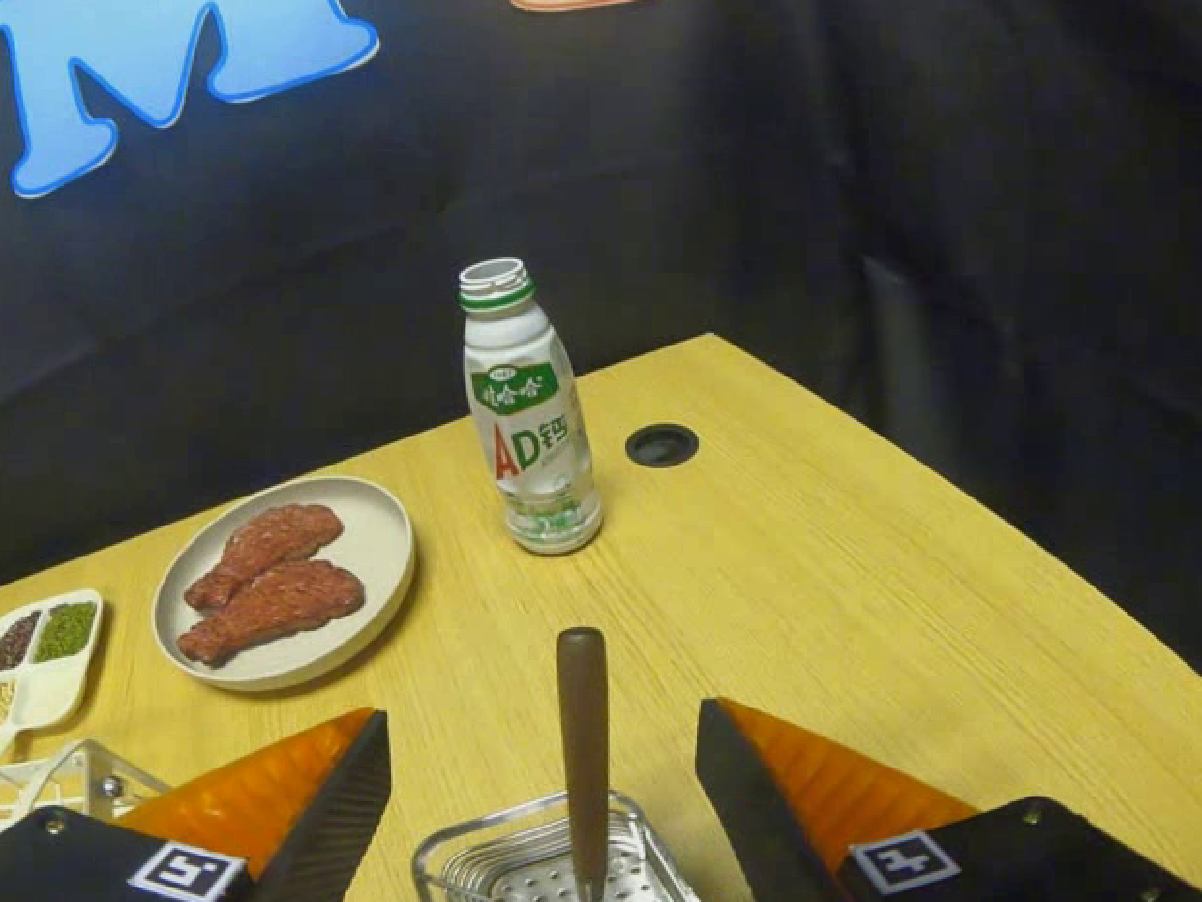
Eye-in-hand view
[INFO] the small drink bottle width estimate: 2.2 inches
[INFO] closer: the beige plate or the small drink bottle: The small drink bottle
[INFO] Euclidean distance the small drink bottle at pixel (529,409) to the wooden table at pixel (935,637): 9.8 inches
[INFO] the wooden table observed depth: 10.6 inches
[INFO] depth of the spoon: 5.7 inches
